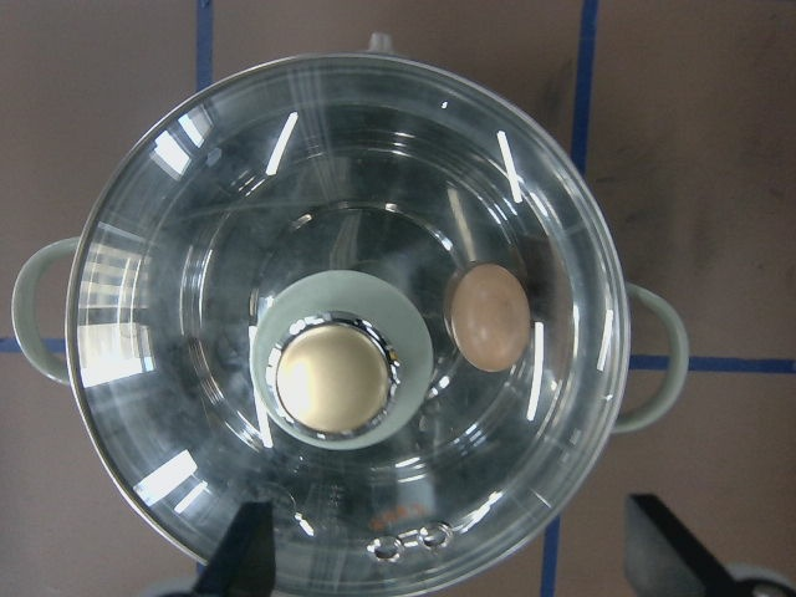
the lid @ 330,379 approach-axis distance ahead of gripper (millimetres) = 24
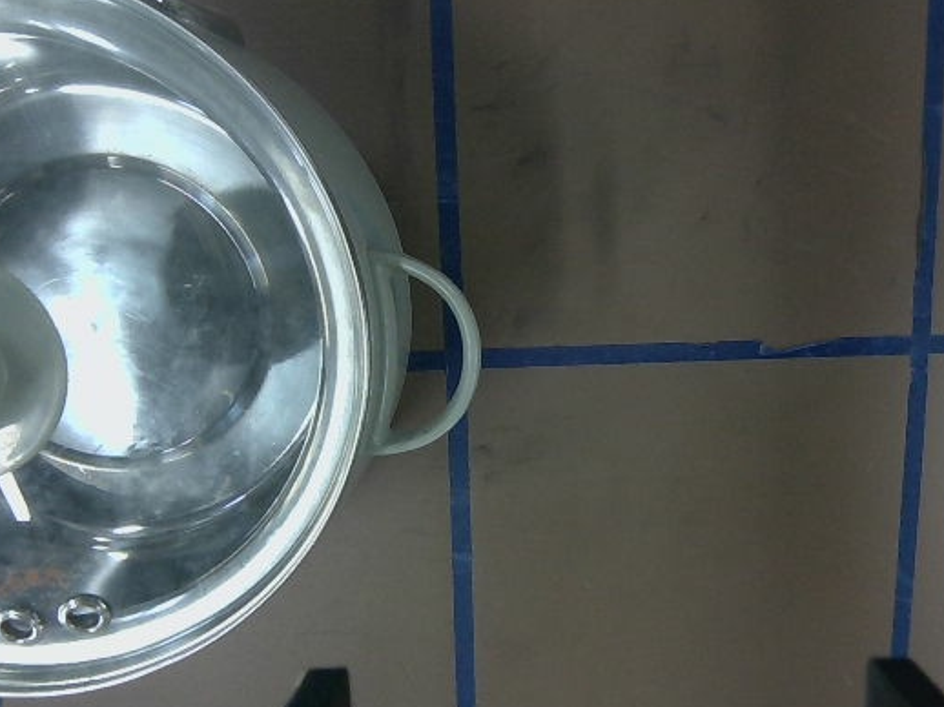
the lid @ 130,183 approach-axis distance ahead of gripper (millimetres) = 198
